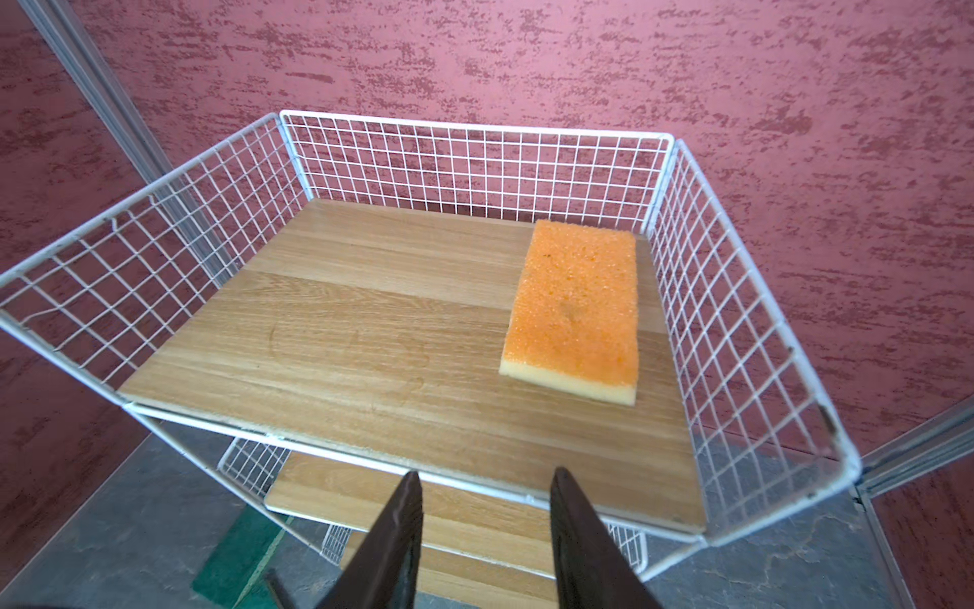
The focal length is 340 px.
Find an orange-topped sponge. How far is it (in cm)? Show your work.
Location: (569, 345)
Edge pixels: (515, 298), (637, 320)
Apparent size = √((637 − 515)² + (320 − 298)²) = 124 px
Physical size ≈ 6.5 cm
Depth = focal length × physical size ÷ apparent size = 340 × 6.5 ÷ 124 = 17.8 cm
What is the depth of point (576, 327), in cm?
17.8
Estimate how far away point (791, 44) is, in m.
0.262
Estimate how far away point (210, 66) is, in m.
0.429
